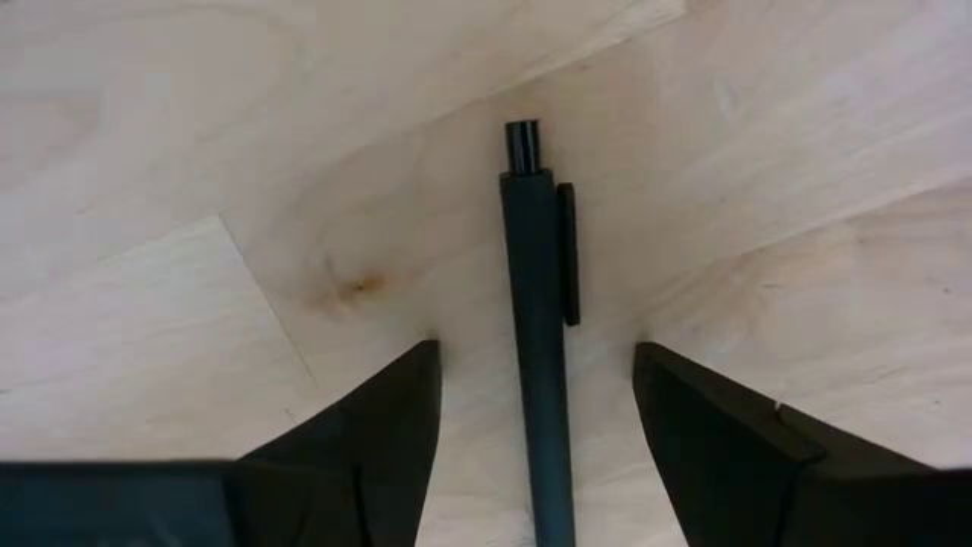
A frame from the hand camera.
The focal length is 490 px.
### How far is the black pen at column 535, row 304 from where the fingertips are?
1.7 cm

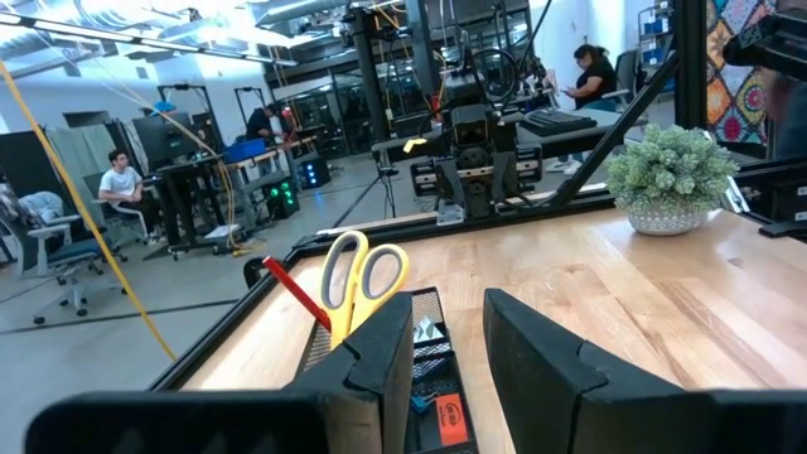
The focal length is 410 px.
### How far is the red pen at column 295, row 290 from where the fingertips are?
21.9 cm

